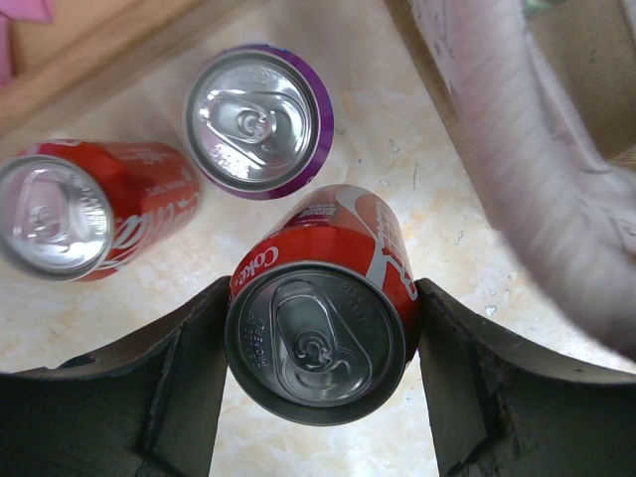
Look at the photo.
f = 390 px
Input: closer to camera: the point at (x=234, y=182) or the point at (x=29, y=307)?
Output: The point at (x=234, y=182)
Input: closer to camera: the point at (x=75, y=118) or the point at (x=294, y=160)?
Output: The point at (x=294, y=160)
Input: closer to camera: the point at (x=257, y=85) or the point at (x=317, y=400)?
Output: The point at (x=317, y=400)
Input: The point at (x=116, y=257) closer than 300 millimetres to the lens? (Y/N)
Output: Y
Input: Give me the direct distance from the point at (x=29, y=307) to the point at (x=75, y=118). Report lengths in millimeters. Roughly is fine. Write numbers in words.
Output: One hundred forty-eight millimetres
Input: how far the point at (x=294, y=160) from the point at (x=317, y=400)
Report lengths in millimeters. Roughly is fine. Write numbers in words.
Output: Ninety-two millimetres
